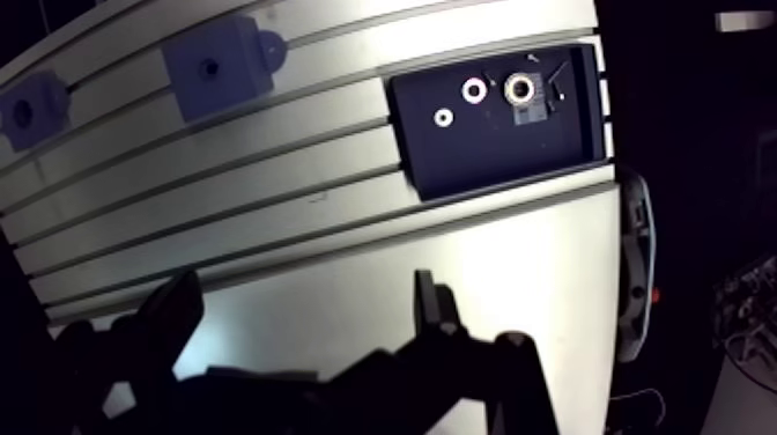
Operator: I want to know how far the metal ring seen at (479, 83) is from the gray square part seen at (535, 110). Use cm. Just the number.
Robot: 6.8
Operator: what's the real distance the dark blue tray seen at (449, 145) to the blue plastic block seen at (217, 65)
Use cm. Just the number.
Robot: 23.6
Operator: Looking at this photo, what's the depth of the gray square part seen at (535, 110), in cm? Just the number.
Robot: 42.7
